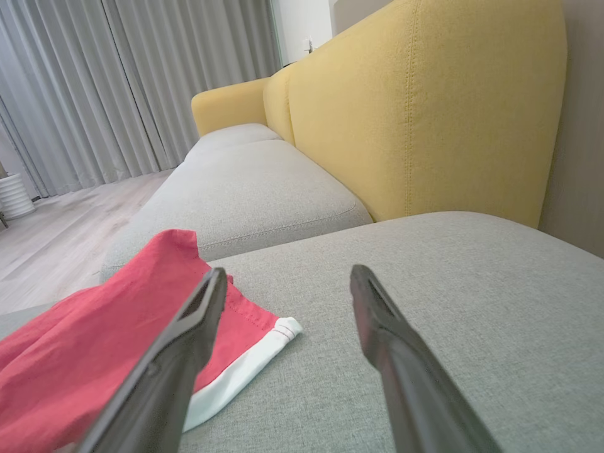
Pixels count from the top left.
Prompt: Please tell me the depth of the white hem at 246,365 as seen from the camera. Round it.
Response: 22 centimetres

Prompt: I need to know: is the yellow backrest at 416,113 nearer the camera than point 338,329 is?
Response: No

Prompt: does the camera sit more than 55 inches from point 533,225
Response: No

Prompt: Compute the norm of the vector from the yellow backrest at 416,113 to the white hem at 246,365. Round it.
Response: 46 centimetres

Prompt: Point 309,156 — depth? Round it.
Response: 120 centimetres

